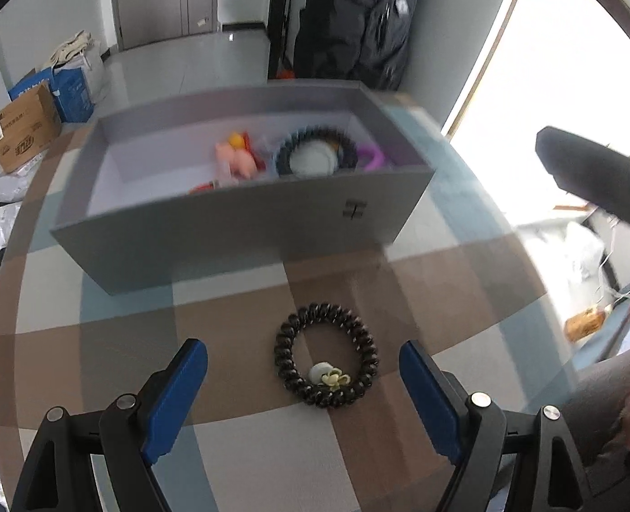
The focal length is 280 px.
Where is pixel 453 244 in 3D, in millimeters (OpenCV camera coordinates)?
(101, -9, 185)

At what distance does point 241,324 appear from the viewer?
13.4 cm

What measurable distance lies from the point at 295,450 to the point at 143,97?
4.750 feet

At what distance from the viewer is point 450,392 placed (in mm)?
73

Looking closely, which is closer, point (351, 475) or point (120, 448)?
point (120, 448)

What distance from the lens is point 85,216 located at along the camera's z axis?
0.355 feet

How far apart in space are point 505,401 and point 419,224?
0.136 m

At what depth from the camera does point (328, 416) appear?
0.116 metres

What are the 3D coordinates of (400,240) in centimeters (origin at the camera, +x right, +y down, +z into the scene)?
(5.6, -1.1, 17.8)

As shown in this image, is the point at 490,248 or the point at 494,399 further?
the point at 490,248

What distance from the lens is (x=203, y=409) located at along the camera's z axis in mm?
108

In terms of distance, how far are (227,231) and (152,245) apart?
0.115ft

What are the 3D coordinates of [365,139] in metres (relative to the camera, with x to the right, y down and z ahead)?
(0.035, -0.081, 0.180)

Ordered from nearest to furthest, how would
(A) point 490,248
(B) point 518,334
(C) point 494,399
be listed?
(C) point 494,399 → (B) point 518,334 → (A) point 490,248

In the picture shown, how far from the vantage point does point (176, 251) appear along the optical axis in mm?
118

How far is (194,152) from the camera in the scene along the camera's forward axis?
0.176 meters

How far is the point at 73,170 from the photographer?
9.6cm

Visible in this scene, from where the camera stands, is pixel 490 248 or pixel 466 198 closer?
pixel 490 248

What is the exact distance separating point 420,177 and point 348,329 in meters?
0.084

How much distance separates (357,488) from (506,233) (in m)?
0.225

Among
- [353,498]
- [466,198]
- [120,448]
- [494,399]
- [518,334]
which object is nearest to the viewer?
[120,448]

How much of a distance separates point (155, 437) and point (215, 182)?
6.16 inches

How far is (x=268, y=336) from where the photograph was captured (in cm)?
13.3
